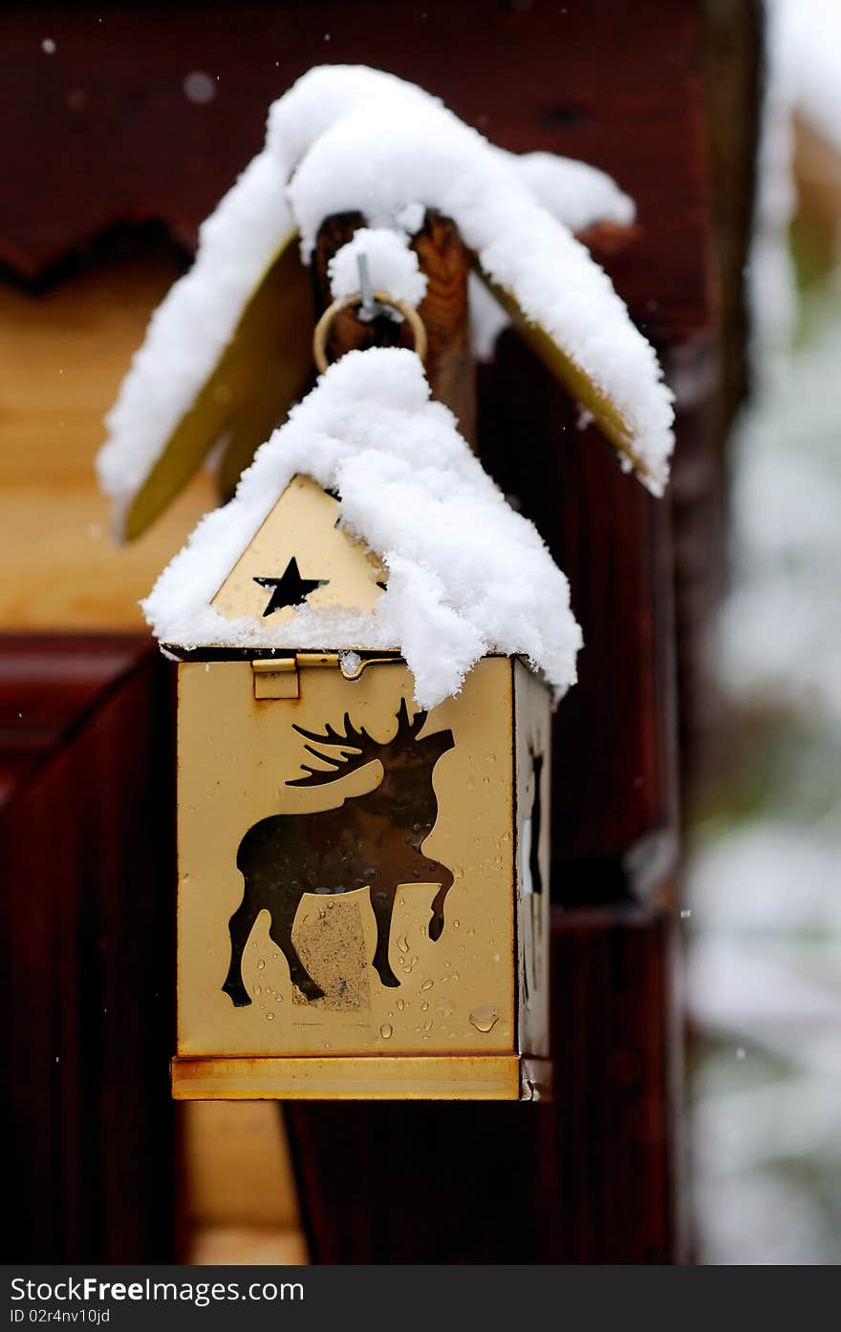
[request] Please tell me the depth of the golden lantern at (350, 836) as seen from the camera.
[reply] About 0.324 metres
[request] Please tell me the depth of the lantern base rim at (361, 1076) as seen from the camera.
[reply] About 0.319 metres
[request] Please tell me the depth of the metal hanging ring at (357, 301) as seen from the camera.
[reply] About 0.353 metres
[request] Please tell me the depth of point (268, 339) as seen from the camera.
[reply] About 0.416 metres
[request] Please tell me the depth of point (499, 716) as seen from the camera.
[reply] About 0.324 metres
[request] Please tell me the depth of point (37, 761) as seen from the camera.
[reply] About 0.460 metres
